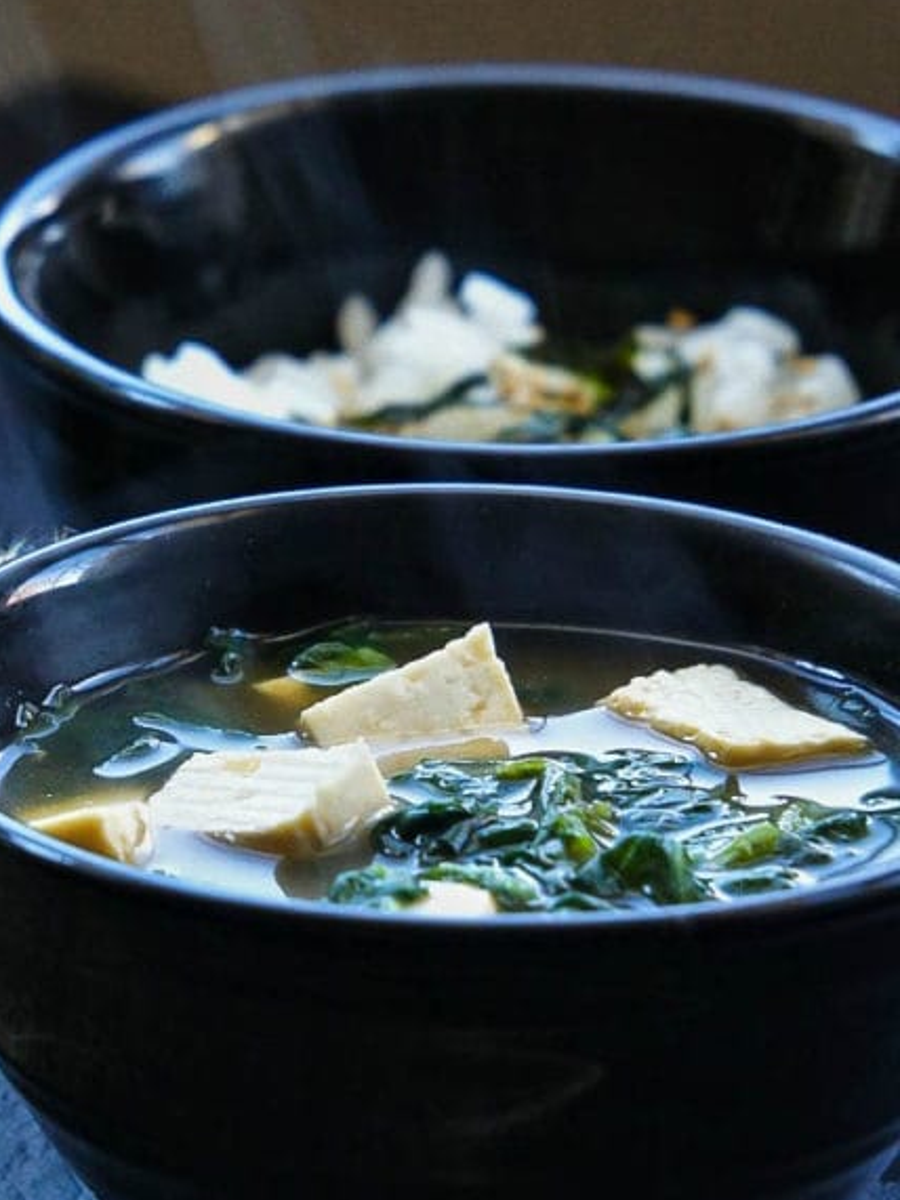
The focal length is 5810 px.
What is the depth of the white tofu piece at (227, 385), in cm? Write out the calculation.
Endpoints: (142, 364), (302, 418)
Real size ~ 2.2 cm
Size in the image = sqrt((302 - 142)**2 + (418 - 364)**2) = 169 px
Depth = focal length * real size / size in the image = 5810 * 2.2 / 169 = 75.6 cm
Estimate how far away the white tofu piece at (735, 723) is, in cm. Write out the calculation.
Endpoints: (601, 703), (868, 751)
Real size ~ 2.9 cm
Size in the image = sqrt((868 - 601)**2 + (751 - 703)**2) = 271 px
Depth = focal length * real size / size in the image = 5810 * 2.9 / 271 = 62.2 cm
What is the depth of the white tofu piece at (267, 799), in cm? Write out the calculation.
Endpoints: (147, 811), (389, 796)
Real size ~ 2.6 cm
Size in the image = sqrt((389 - 147)**2 + (811 - 796)**2) = 242 px
Depth = focal length * real size / size in the image = 5810 * 2.6 / 242 = 62.4 cm
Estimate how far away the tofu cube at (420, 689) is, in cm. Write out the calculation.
Endpoints: (312, 743), (505, 667)
Real size ~ 2.3 cm
Size in the image = sqrt((505 - 312)**2 + (743 - 667)**2) = 207 px
Depth = focal length * real size / size in the image = 5810 * 2.3 / 207 = 64.6 cm
